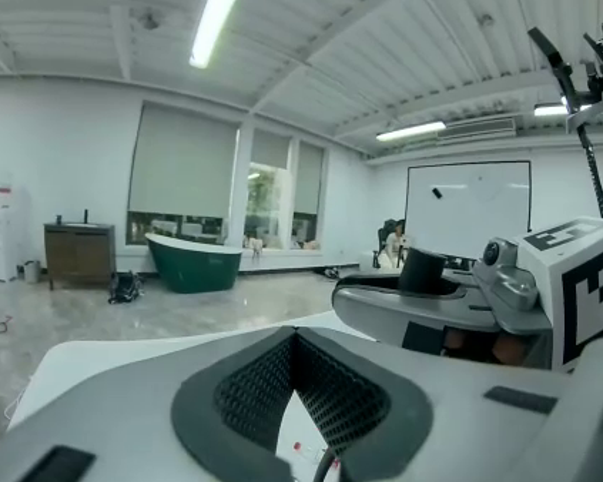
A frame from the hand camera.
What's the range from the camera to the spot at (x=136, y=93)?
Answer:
About 213.5cm
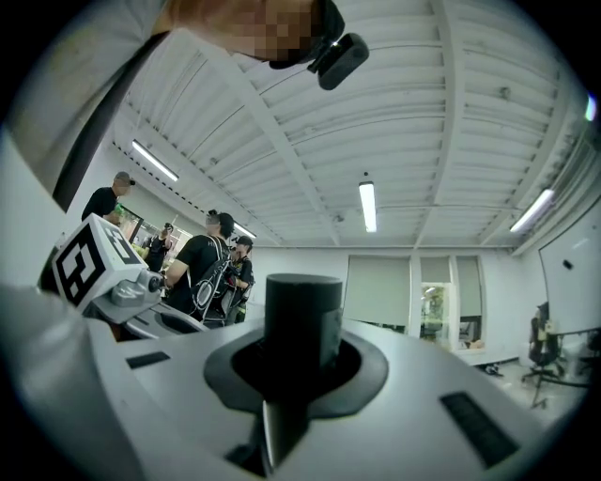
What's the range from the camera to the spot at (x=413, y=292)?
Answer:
About 255.4cm
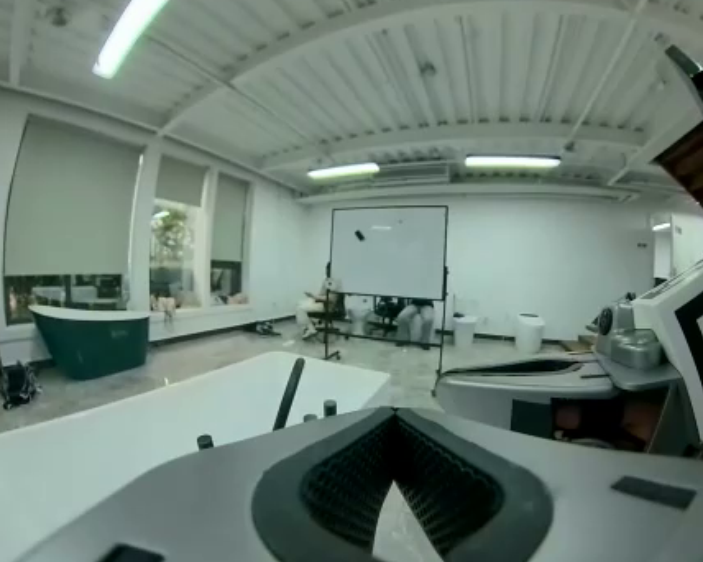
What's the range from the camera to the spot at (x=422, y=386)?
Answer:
About 221.1cm
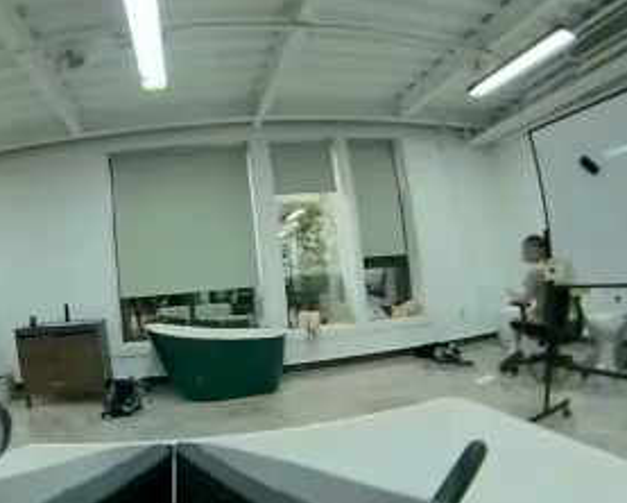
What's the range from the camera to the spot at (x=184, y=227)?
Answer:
About 342.2cm
